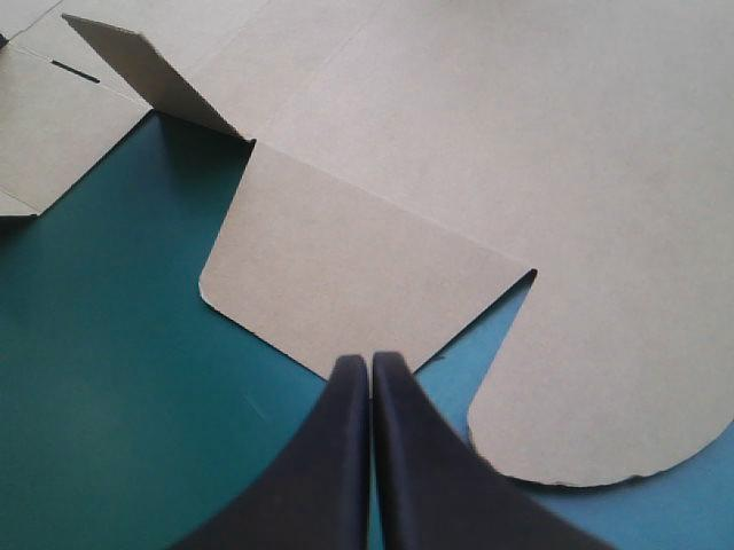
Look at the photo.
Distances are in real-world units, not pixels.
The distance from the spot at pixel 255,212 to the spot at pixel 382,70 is 13.4 cm.
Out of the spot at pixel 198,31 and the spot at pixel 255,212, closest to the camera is the spot at pixel 255,212.
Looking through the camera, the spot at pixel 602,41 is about 36.6 cm away.
